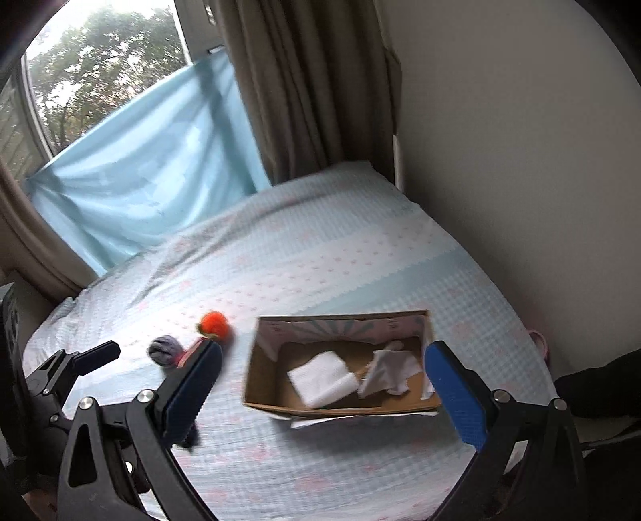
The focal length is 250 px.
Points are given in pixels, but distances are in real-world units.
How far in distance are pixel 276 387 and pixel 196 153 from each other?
938 mm

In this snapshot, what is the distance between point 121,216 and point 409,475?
4.470 feet

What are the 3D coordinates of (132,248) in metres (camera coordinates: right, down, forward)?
(-0.950, -0.131, 0.972)

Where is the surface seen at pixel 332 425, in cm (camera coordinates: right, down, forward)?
(1.9, 26.1, 37.1)

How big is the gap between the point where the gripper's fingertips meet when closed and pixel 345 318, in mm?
281

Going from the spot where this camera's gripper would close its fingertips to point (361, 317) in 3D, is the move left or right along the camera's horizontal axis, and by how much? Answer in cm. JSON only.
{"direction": "right", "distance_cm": 6.5}

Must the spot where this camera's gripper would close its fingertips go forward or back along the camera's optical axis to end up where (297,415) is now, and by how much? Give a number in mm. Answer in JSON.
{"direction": "forward", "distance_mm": 195}

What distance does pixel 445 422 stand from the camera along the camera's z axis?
329mm

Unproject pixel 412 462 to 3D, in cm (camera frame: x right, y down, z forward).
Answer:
(15.1, 31.0, 29.7)

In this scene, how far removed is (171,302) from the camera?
63.4cm

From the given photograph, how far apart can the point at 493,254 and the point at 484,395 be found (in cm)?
67.3

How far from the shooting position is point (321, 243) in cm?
65.6

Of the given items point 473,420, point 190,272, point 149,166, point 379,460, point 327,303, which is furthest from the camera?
point 149,166

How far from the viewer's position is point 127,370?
1.655 feet

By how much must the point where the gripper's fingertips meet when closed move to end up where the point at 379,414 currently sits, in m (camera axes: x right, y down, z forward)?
(0.079, 0.156, 0.163)

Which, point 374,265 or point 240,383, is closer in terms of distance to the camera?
point 240,383

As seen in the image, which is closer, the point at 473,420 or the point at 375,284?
the point at 473,420

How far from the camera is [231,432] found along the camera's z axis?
1.263 feet

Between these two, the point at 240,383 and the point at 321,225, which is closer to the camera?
the point at 240,383

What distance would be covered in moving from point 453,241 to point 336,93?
0.672 meters

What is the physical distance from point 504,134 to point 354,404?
64.8cm

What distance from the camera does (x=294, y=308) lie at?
543mm

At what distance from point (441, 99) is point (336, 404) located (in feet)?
2.632

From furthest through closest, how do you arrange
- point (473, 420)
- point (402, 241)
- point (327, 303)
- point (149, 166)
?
point (149, 166) > point (402, 241) > point (327, 303) > point (473, 420)

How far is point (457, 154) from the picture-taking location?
1.870 feet

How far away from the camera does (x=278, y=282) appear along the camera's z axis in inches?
23.58

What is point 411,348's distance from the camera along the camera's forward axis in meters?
0.421
